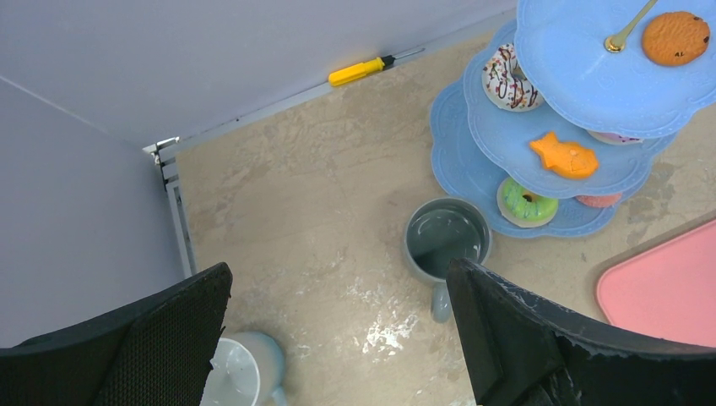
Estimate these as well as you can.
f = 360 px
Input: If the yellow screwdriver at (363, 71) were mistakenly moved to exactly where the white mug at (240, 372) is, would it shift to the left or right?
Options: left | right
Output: left
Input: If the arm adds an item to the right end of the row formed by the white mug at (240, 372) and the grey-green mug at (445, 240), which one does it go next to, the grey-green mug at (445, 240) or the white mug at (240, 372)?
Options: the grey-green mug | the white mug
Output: the grey-green mug
